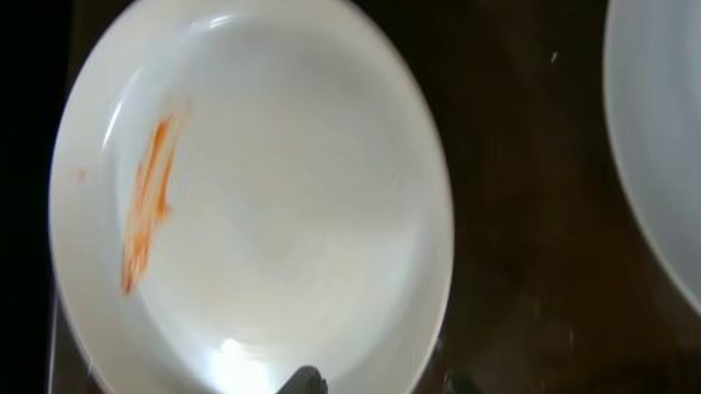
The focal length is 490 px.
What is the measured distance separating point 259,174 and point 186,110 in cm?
4.8

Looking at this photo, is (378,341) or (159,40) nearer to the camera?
(378,341)

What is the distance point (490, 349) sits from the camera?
0.160 m

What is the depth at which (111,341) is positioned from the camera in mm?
229

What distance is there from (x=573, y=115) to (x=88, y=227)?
0.714ft

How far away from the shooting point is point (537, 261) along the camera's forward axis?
15.2cm

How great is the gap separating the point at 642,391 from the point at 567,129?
82mm

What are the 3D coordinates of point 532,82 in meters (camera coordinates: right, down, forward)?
(0.057, -0.036, 0.152)

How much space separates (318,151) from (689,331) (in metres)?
0.134

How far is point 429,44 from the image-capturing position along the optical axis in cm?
16.7

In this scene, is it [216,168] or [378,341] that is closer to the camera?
[378,341]

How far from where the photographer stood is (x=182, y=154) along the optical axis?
221 millimetres

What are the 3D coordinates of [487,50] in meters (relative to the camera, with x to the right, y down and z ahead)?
(0.045, -0.047, 0.158)

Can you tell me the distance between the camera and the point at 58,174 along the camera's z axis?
0.763 ft

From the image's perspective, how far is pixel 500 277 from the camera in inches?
6.19

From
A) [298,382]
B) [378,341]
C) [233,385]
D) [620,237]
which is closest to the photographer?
[298,382]

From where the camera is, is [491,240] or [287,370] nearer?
[491,240]

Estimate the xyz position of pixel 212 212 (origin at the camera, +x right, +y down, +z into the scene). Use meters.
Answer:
(-0.059, 0.007, 0.214)

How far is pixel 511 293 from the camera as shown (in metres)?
0.156

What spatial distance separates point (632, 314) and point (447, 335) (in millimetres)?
58

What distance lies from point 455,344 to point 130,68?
0.583ft

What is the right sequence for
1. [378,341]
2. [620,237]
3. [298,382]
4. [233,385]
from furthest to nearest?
[233,385] → [378,341] → [620,237] → [298,382]

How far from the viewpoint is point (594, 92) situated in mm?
143
